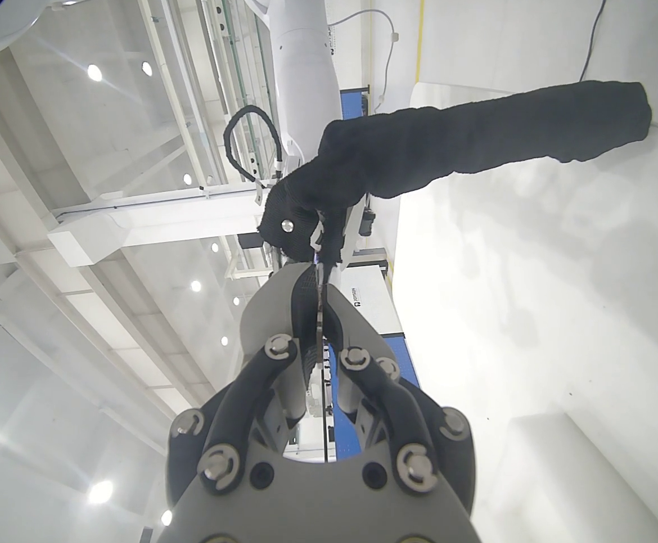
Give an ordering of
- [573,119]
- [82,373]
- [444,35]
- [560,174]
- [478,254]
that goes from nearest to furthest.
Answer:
[573,119], [560,174], [478,254], [444,35], [82,373]

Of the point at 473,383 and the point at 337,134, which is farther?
the point at 473,383

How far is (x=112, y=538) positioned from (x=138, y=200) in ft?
17.59

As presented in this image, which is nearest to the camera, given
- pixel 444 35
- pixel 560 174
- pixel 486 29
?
pixel 560 174

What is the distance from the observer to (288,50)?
1.070 feet

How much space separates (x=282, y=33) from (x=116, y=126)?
5.10 metres

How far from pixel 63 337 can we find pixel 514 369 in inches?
218.03

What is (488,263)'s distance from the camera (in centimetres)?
34.3

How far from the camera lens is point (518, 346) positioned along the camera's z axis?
292 millimetres

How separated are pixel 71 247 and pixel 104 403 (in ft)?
8.53

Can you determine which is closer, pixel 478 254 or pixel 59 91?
pixel 478 254

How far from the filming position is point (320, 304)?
11.7 cm

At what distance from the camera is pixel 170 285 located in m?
4.73

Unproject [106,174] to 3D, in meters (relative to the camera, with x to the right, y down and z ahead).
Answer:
(-3.426, -1.499, 3.912)

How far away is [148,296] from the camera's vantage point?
438.4 centimetres

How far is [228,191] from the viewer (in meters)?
4.06

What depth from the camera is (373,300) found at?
3.30 m

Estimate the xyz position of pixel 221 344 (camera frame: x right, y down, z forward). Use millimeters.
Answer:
(-2465, 1683, 5992)

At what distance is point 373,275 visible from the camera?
3624 mm

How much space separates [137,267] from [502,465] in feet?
16.62

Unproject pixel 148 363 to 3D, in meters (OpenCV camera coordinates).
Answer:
(-3.324, 1.687, 4.632)

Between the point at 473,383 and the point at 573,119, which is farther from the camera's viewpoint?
the point at 473,383

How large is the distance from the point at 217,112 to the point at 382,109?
3.02 metres
